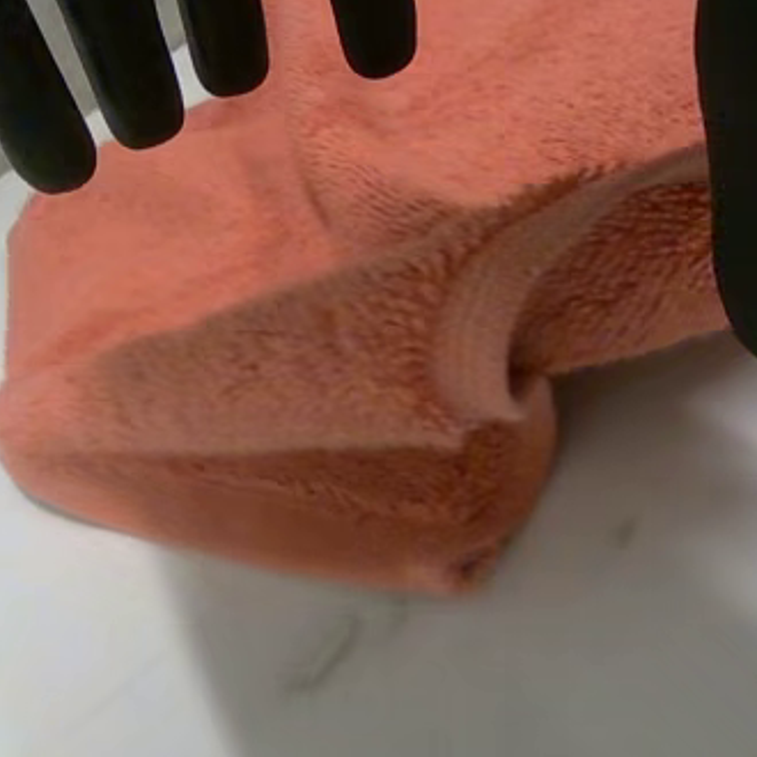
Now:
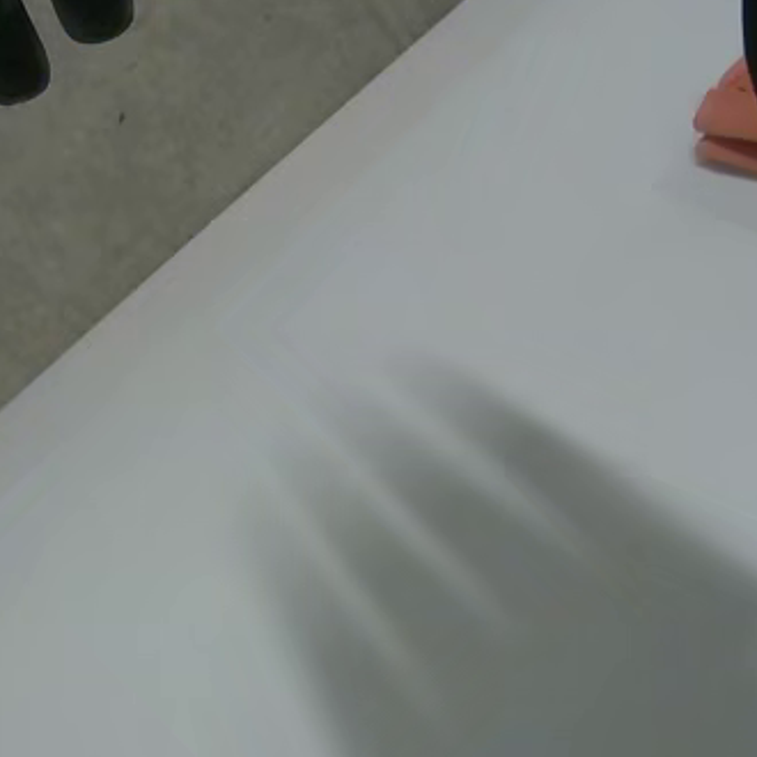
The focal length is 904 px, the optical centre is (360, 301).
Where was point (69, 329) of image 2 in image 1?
out of view
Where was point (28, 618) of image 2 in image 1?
out of view
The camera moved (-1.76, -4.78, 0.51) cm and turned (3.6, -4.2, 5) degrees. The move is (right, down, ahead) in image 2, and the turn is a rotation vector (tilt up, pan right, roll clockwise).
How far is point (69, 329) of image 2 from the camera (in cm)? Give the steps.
Same point in image 1: out of view, so can't triangulate
Depth by eye ≈ 66.4 cm
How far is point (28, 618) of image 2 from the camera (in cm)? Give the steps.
Same point in image 1: out of view, so can't triangulate
Depth by eye ≈ 36.4 cm
